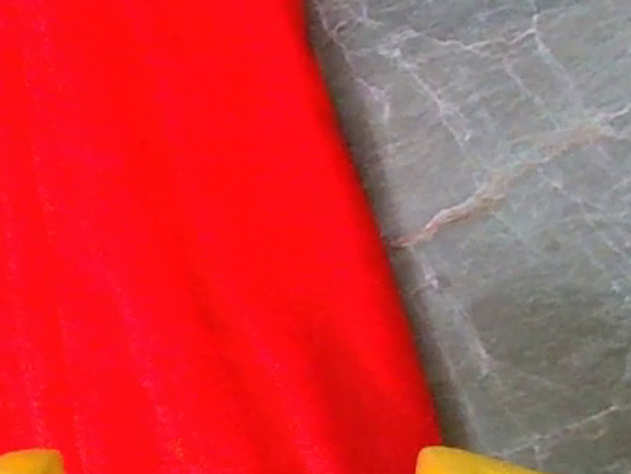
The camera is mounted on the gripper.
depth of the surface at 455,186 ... 0.126 m
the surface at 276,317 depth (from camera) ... 0.141 m
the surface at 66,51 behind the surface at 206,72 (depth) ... 0.022 m
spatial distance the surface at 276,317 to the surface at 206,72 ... 0.051 m
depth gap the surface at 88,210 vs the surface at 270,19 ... 0.030 m
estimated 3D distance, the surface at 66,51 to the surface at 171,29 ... 0.034 m
